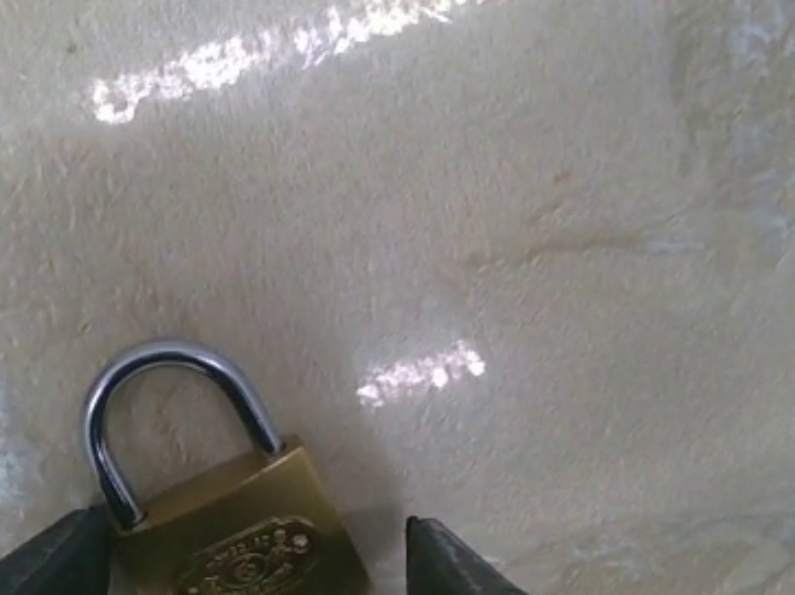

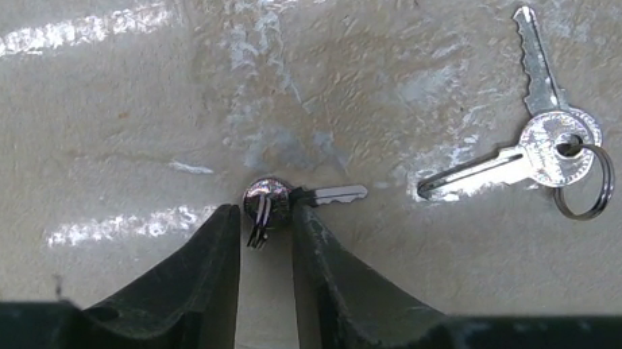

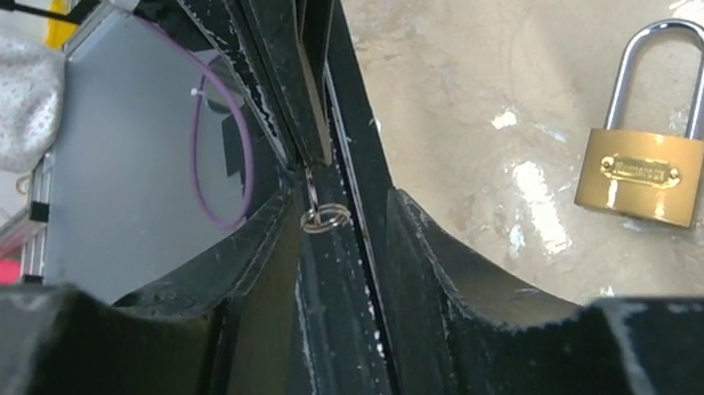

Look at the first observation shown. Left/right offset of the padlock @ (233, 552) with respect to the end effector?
Left: 0.003 meters.
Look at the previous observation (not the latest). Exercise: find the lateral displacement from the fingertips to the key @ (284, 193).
Right: 0.005 meters.
